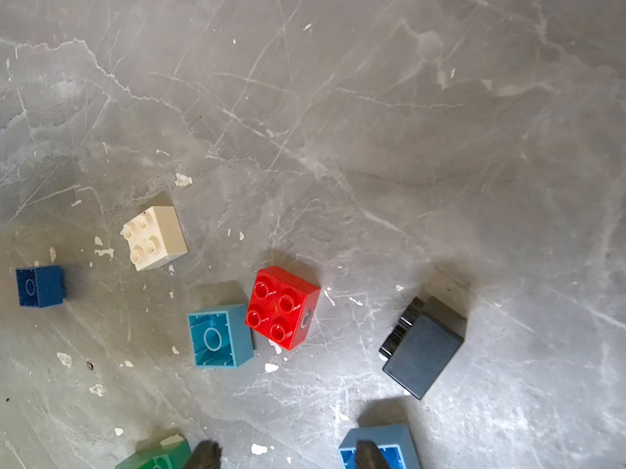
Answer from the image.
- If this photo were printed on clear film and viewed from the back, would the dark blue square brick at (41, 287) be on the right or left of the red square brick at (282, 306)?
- Right
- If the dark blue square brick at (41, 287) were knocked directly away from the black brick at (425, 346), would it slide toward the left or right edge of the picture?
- Left
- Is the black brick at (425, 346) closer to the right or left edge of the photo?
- Right
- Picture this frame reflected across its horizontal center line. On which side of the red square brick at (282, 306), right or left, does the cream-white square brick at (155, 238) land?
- Left
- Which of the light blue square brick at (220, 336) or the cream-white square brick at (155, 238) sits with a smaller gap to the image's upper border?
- The cream-white square brick
